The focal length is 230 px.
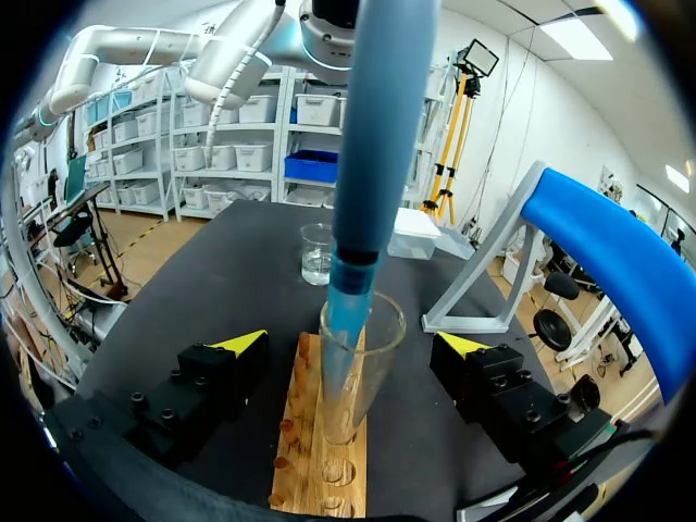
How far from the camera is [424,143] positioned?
1.855 metres

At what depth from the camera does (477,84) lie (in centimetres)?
119.6

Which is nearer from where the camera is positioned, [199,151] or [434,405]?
[434,405]

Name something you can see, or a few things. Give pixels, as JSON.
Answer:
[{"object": "clear test tube", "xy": [359, 381]}]

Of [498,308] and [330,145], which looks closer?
[498,308]

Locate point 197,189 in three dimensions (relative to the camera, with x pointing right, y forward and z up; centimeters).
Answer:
(-147.8, 175.8, 61.3)

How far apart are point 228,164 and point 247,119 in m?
0.440

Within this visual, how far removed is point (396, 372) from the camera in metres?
0.251

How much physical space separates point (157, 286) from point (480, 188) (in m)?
2.678

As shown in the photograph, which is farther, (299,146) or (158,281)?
(299,146)

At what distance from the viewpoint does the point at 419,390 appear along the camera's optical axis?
0.753 ft

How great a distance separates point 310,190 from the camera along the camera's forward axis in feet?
6.671

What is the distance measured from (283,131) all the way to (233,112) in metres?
0.532

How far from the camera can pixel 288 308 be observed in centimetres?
31.8

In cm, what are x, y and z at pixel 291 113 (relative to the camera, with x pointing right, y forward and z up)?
(-46.4, 147.2, 107.2)

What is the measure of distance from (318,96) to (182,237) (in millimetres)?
1665

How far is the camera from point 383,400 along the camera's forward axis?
21.6 centimetres

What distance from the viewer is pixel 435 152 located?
59.49 inches
